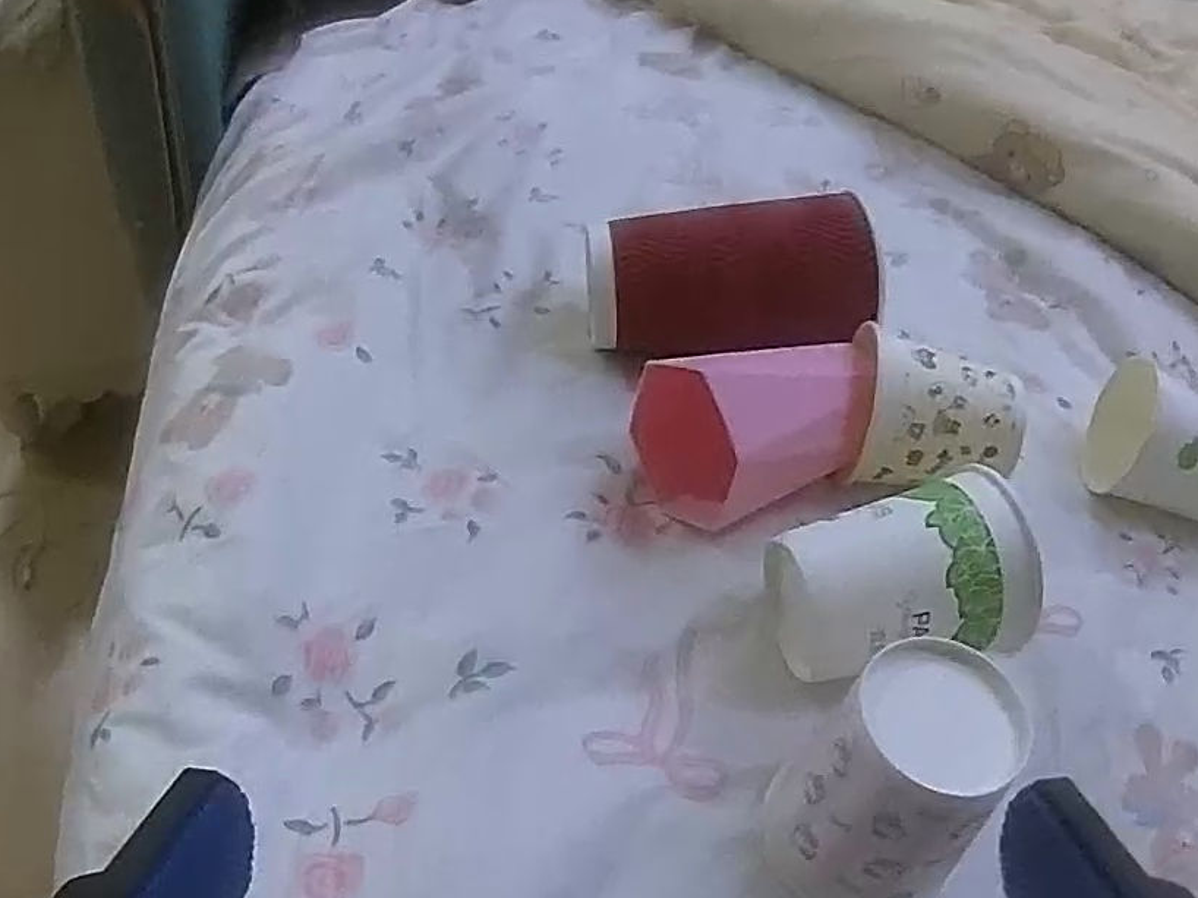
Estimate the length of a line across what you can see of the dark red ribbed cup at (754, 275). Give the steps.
Physical size ≈ 13.0 cm
Opposite edges: (588, 292), (880, 263)
Apparent size = √((880 − 588)² + (292 − 263)²) = 293 px
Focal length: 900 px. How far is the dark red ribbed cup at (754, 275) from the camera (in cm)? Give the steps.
Distance = focal length × physical size / apparent size = 900 × 13.0 / 293 = 39.9 cm
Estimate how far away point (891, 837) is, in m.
0.227
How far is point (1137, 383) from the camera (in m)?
0.380
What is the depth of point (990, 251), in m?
0.535
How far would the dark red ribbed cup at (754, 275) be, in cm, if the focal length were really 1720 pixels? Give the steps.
Distance = focal length × physical size / apparent size = 1720 × 13.0 / 293 = 76.3 cm
